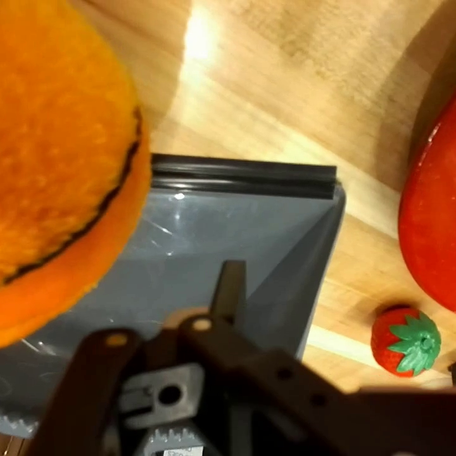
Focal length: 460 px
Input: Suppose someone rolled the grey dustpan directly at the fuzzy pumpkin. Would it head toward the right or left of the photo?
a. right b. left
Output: b.
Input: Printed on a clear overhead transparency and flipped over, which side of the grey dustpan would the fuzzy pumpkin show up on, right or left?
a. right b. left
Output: a.
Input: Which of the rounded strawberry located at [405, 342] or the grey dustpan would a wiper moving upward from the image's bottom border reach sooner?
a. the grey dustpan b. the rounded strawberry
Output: b.
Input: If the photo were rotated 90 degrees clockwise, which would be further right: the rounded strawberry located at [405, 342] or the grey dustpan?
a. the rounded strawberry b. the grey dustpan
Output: b.
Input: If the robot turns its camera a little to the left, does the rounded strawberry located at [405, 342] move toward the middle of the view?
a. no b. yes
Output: a.
